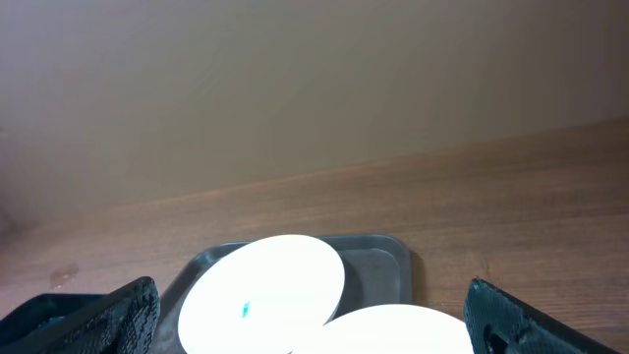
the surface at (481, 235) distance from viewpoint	362 millimetres
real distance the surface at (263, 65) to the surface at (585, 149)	517 millimetres
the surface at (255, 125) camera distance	619 millimetres
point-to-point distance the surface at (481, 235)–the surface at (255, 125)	431 millimetres
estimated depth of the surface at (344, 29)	516 millimetres
